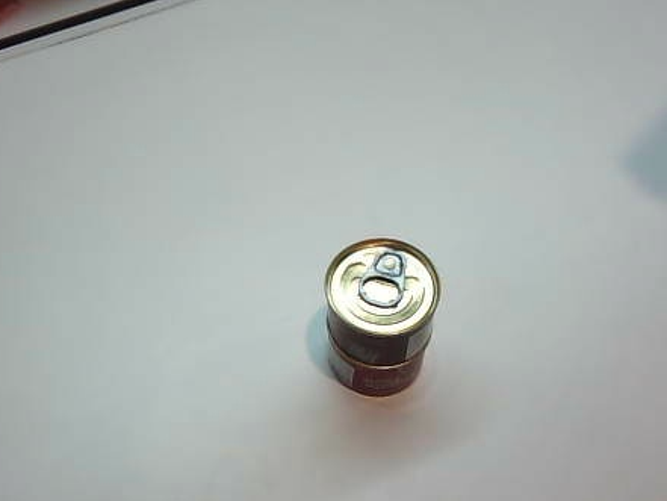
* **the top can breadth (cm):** 5.3
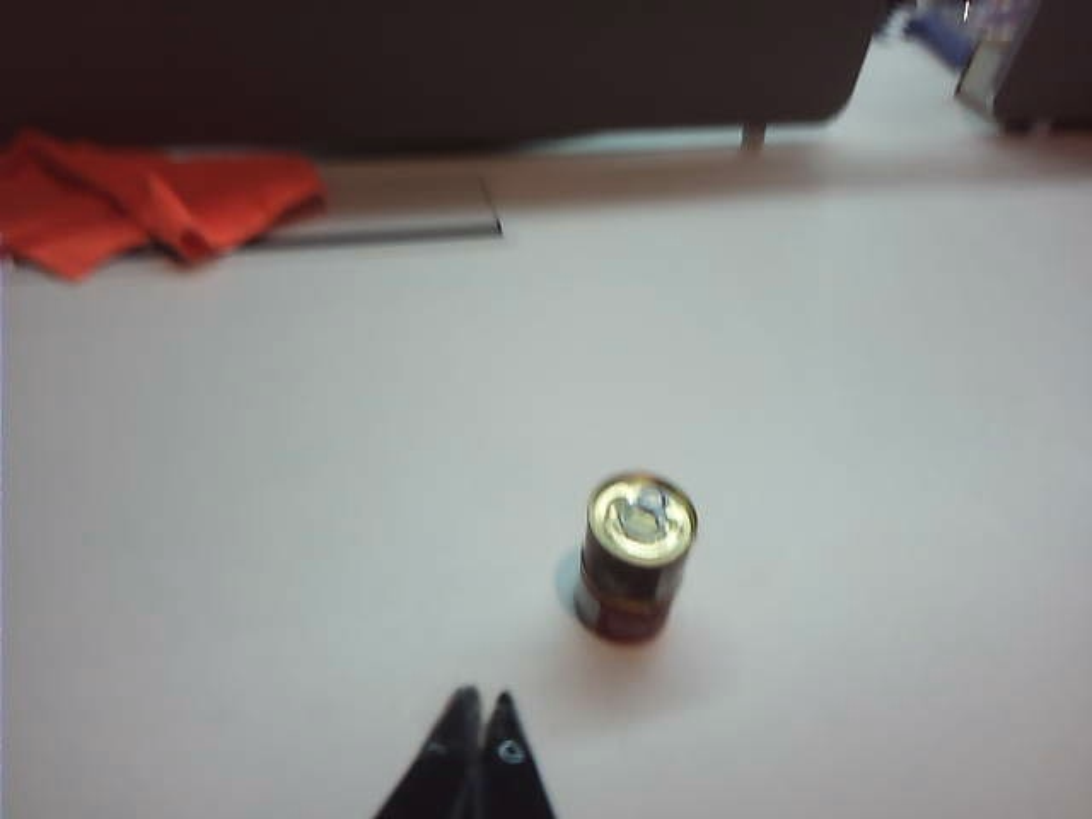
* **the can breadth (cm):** 4.9
